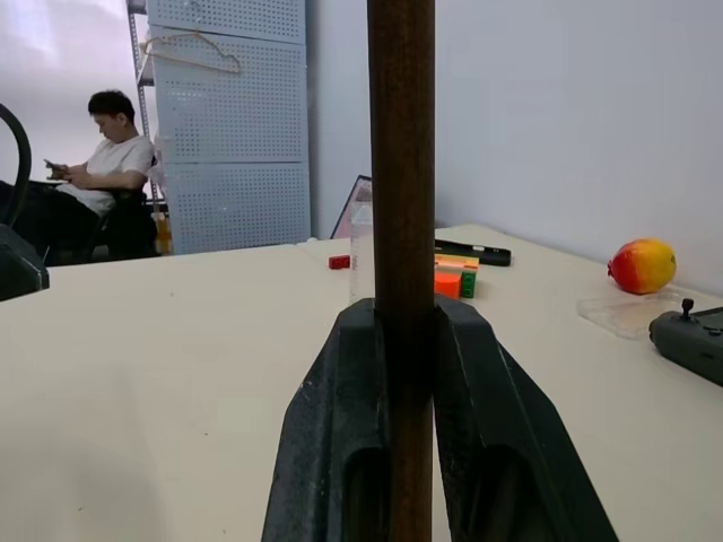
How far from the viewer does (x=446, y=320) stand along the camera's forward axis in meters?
0.084

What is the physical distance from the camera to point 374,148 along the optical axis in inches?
3.19

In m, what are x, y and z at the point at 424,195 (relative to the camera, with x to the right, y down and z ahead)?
(0.012, -0.013, 0.081)

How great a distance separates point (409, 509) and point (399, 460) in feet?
0.045

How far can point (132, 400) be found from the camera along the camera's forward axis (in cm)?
33.2

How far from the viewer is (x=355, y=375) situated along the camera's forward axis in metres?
0.069

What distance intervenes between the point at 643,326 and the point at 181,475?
1.470 ft

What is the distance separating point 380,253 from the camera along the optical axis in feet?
0.280

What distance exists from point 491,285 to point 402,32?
1.768 ft

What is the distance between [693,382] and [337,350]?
411 millimetres

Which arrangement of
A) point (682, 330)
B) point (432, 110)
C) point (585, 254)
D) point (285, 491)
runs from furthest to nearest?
point (585, 254) → point (682, 330) → point (432, 110) → point (285, 491)

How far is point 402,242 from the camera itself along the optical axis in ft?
0.272

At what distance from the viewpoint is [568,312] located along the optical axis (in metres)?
0.496

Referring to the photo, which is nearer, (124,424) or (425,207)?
(425,207)

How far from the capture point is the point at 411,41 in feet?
0.244

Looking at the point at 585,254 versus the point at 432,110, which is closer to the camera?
the point at 432,110

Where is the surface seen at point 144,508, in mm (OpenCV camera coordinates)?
(-114, 128, 237)

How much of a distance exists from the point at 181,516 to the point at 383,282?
0.714 feet

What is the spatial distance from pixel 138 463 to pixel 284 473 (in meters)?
0.260

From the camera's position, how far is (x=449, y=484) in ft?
0.229

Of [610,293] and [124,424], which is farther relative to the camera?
[610,293]

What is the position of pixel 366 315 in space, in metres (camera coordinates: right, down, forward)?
(0.002, 0.009, 0.086)

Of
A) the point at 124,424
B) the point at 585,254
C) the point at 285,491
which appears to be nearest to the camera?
the point at 285,491
